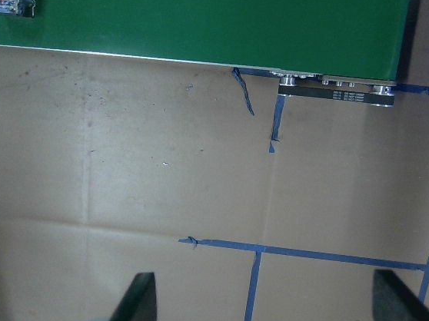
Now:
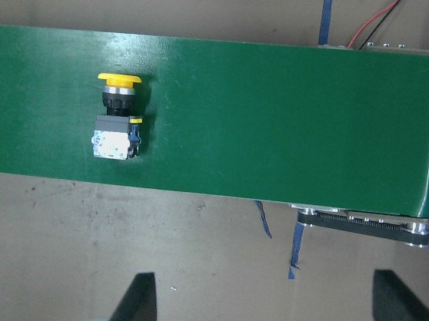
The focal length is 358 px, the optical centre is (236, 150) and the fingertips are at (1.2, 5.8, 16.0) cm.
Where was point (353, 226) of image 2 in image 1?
[327, 93]
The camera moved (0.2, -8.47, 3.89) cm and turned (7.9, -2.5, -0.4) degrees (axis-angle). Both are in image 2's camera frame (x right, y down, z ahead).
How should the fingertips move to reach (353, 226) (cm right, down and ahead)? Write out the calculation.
Match in image 1: (327, 93)
Lens distortion: small
Without the rotation = (327, 93) rotated by (-7.9, 2.5, 0.4) degrees = (343, 143)
Shift in y = 143 - 226 = -83 px
Pixels from centre = 143 - 150 = -7 px
Depth = (focal length · move down - pixels from centre · move ahead) / shift = (358 · (-8.47) - (-7) · 3.89) / (-83) = (-3032.26 - (-27.23)) / (-83) = -3005.03 / (-83) = 36.2 cm
Right of the camera = (x - centre x) · depth / focal length = (353 - 236) · 36.2 / 358 = 11.8 cm
Down from the camera = (y - centre y) · depth / focal length = (226 - 150) · 36.2 / 358 = 7.7 cm
From the fingertips = (right, down, depth) - fingertips = (11.8, 7.7, 36.2) - (1.2, 5.8, 16.0) = (10.6, 1.9, 20.2) cm
Between the fingers? no
